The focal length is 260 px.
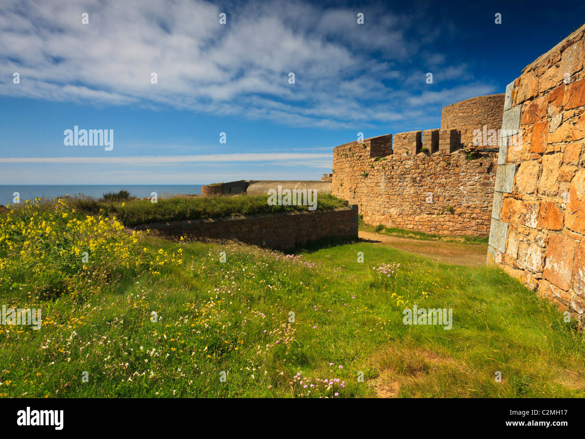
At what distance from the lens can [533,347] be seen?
2.77m

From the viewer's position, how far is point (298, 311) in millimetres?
4395

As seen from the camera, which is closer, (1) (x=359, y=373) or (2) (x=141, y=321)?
(1) (x=359, y=373)

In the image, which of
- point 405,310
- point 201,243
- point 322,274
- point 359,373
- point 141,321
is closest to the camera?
point 359,373

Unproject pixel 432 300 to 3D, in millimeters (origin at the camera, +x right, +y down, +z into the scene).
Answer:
(2224, 1286, 4171)

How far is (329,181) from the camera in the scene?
24175 mm

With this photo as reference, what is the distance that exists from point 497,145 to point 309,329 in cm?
1510

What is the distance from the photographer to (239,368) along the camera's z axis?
277 cm

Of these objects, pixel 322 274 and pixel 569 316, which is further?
pixel 322 274

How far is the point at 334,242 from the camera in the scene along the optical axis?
12.4m

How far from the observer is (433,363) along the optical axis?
9.05 ft

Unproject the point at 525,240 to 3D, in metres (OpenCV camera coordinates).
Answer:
(3.67, 0.33, 4.14)

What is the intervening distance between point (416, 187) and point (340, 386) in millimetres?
14363

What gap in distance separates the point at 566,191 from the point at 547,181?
462mm

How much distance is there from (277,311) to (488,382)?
2.75 meters

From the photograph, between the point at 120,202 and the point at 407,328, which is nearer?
the point at 407,328

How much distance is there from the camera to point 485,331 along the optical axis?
10.5 feet

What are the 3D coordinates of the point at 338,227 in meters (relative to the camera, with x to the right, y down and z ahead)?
(2.36, 0.43, 13.35)

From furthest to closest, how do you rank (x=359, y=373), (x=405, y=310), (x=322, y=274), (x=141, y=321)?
(x=322, y=274) → (x=405, y=310) → (x=141, y=321) → (x=359, y=373)

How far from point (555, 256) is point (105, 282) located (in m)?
6.46

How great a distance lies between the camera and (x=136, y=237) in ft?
19.8

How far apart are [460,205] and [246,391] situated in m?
14.5

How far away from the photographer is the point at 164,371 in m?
2.53
